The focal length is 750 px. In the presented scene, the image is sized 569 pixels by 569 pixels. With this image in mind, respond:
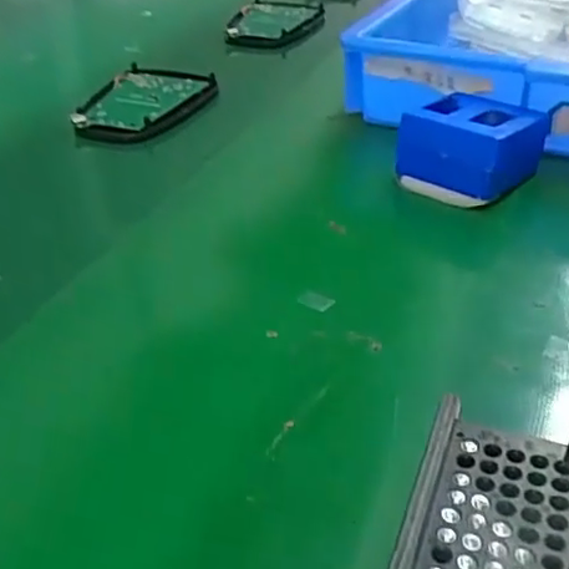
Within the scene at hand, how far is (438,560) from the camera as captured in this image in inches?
6.62

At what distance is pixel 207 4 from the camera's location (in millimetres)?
918

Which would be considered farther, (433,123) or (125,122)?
(125,122)

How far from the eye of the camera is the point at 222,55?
0.565 meters

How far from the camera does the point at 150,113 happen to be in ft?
1.403

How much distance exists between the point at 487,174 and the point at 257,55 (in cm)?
28.1

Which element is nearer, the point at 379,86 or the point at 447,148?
the point at 447,148

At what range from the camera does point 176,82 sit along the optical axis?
462mm

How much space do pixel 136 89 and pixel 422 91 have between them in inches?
6.94

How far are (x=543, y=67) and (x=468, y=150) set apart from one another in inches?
2.31

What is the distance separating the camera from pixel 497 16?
428 millimetres

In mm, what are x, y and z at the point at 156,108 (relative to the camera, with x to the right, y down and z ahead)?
(-74, -101, 433)

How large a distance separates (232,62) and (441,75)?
0.234 metres

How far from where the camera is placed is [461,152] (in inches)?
12.66

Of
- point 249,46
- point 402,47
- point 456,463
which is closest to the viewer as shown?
point 456,463

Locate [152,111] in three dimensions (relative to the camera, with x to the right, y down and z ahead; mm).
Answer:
(-75, -99, 430)

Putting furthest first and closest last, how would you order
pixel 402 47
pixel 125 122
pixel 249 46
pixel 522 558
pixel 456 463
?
pixel 249 46 > pixel 125 122 > pixel 402 47 > pixel 456 463 > pixel 522 558

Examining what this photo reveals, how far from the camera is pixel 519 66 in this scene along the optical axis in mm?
343

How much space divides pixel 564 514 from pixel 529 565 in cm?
1.8

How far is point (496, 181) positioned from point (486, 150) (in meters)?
0.015

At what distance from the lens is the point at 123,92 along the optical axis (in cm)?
44.9

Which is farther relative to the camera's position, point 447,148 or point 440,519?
point 447,148

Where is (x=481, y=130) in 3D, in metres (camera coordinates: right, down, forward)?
(0.084, -0.066, 0.319)
